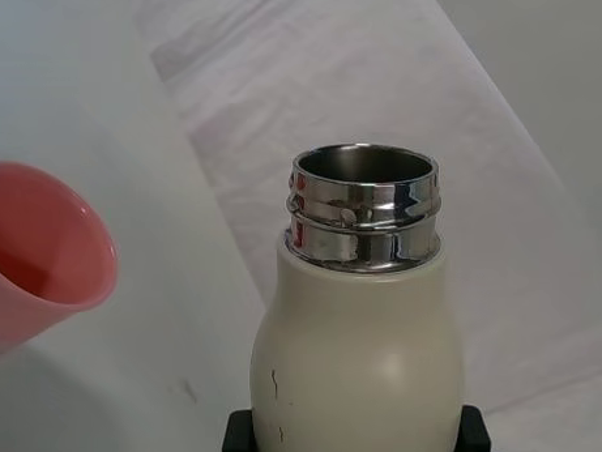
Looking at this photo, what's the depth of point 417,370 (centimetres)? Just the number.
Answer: 13.7
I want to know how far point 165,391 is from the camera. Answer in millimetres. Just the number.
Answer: 333
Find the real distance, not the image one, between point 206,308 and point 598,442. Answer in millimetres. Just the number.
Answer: 364
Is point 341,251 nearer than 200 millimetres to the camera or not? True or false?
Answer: True
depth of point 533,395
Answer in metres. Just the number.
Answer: 0.455
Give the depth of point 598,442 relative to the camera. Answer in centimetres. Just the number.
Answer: 42.8
